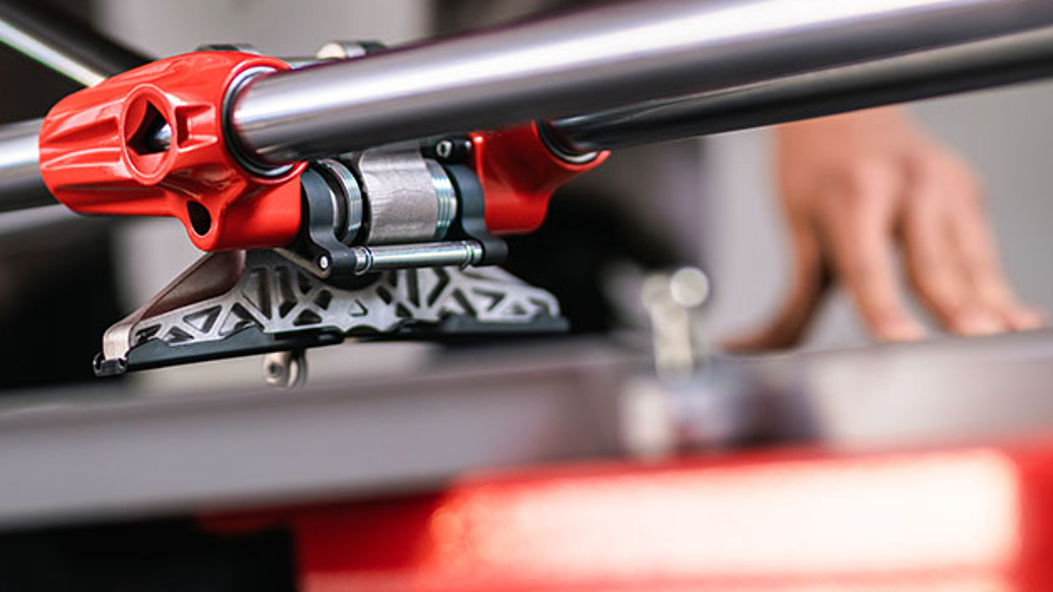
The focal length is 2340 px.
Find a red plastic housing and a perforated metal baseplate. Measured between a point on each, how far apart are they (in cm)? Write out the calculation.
Red plastic housing: pixel (209, 186), depth: about 51.0 cm
Perforated metal baseplate: pixel (316, 311), depth: about 52.5 cm
Difference across the image: about 3.6 cm
Depth difference = 52.5 - 51.0 = 1.5 cm
Total distance = sqrt(difference across the image^2 + depth difference^2) = sqrt(3.6^2 + 1.5^2) = 3.9 cm
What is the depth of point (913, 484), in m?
0.448
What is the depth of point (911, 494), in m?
0.448
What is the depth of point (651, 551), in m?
0.465
